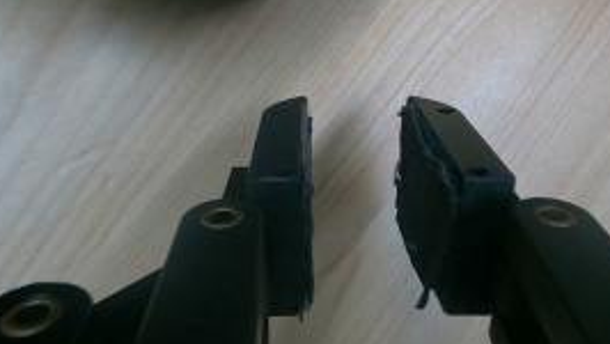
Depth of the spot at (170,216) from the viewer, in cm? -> 11.8 cm.
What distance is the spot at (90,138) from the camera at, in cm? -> 11.6 cm.
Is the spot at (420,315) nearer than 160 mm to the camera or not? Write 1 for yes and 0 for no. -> 1
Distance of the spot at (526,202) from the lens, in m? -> 0.076 m.
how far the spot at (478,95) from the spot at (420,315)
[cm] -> 5.8 cm.
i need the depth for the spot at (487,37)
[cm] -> 12.6 cm.
